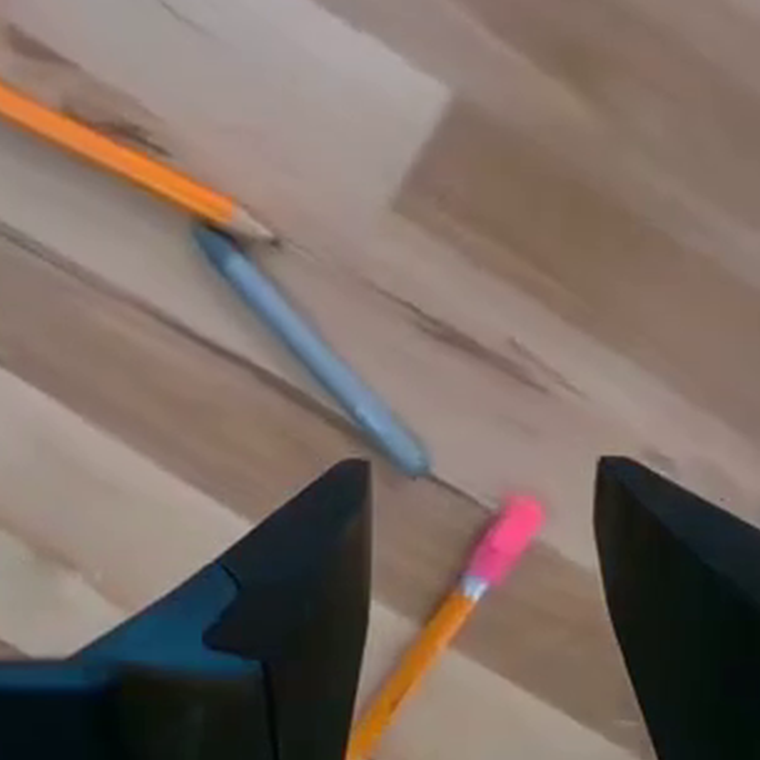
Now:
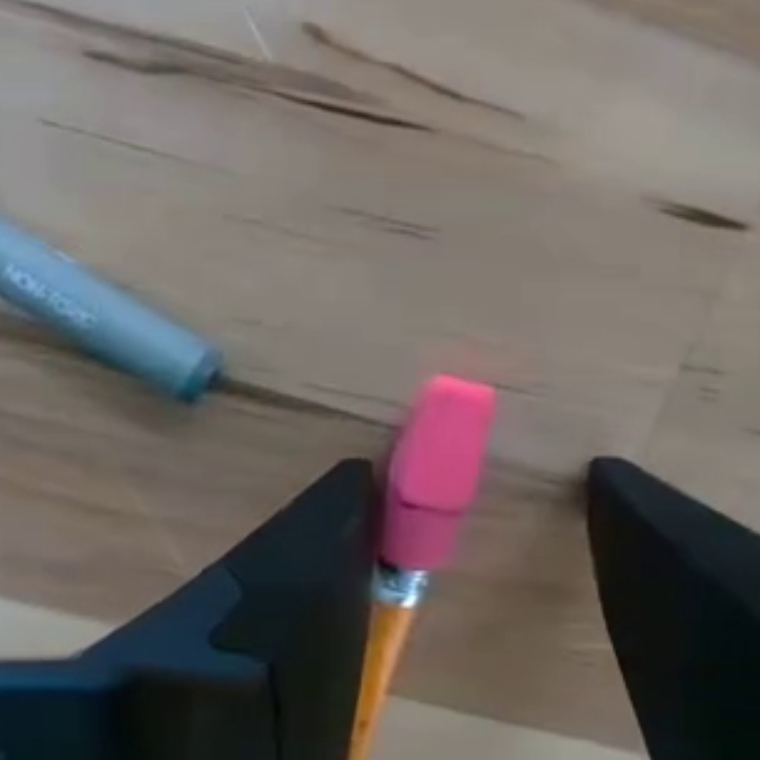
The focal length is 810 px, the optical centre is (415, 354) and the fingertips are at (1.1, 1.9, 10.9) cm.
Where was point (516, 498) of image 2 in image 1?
[544, 563]
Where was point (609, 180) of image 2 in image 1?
[621, 433]
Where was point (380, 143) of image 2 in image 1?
[524, 392]
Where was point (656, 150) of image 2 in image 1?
[643, 426]
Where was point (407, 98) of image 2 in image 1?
[541, 377]
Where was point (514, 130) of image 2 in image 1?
[582, 401]
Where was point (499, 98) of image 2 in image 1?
[576, 385]
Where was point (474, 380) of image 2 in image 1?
[536, 501]
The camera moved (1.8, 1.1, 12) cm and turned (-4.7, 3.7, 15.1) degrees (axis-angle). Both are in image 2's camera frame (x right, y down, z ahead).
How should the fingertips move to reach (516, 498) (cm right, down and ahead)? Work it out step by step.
Match in image 1: (544, 563)
Lens distortion: small, but the point shifts too little to triangulate reliably
Depth ~ 10.8 cm
Right of the camera = (x - centre x) * depth / focal length = (516 - 415) * 10.8 / 810 = 1.3 cm
Down from the camera = (y - centre y) * depth / focal length = (498 - 354) * 10.8 / 810 = 1.9 cm
From the fingertips = (right, down, depth) - fingertips = (1.3, 1.9, 10.8) - (1.1, 1.9, 10.9) = (0.2, 0.0, -0.1) cm
Would the fingertips close on that exact spot? yes
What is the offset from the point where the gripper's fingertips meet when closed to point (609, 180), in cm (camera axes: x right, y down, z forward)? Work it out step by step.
Match in image 1: (621, 433)
Lens distortion: small
Corrected for the turn = (621, 433) rotated by (4.7, -3.7, -15.1) degrees = (571, 318)
Parallax in y = 318 - 180 = 138 px
Pixels from centre = 318 - 354 = -36 px
Depth = (focal length * move down - pixels from centre * move ahead) / parallax = (810 * 1.1 - (-36) * 12) / 138 = (891 - (-432)) / 138 = 1323 / 138 = 9.6 cm
Right of the camera = (x - centre x) * depth / focal length = (609 - 415) * 9.6 / 810 = 2.3 cm
Down from the camera = (y - centre y) * depth / focal length = (180 - 354) * 9.6 / 810 = -2.1 cm
From the fingertips = (right, down, depth) - fingertips = (2.3, -2.1, 9.6) - (1.1, 1.9, 10.9) = (1.2, -4.0, -1.3) cm
Would the fingertips close on that exact spot? no
